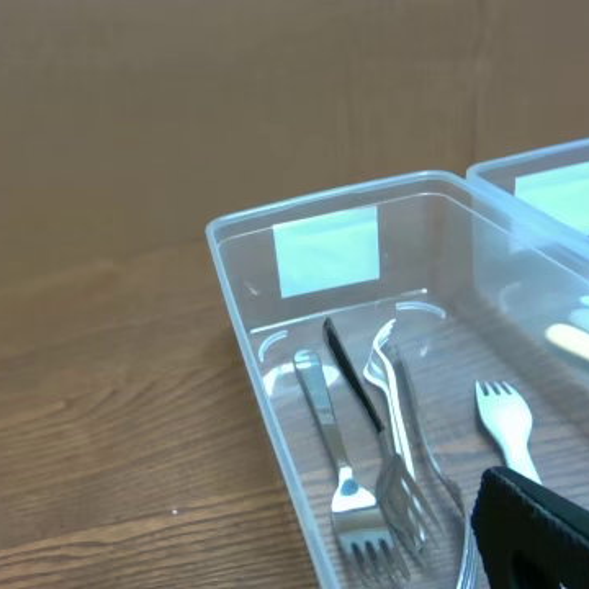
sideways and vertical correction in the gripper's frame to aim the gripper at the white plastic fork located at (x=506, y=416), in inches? Right: 6 inches, down: 5 inches
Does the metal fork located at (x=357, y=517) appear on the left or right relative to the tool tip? Right
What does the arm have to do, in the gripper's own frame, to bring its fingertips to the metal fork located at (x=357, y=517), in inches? Right: 3 inches, down: 6 inches, forward: 5 inches
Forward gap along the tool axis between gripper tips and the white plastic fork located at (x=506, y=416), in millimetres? Approximately 170 millimetres
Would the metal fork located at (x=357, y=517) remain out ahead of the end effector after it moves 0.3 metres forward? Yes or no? No
